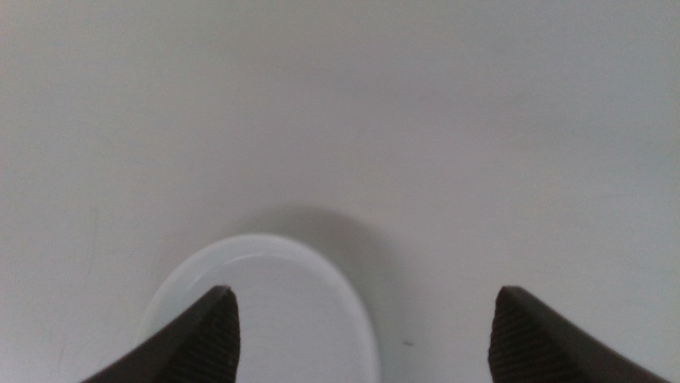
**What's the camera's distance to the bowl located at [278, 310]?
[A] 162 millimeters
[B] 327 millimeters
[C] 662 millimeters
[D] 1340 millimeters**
[B]

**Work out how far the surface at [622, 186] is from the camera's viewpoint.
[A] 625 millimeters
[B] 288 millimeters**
[B]

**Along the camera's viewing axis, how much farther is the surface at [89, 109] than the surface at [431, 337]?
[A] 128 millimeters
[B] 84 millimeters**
[A]

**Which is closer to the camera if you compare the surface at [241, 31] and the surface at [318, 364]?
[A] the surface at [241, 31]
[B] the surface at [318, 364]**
[B]

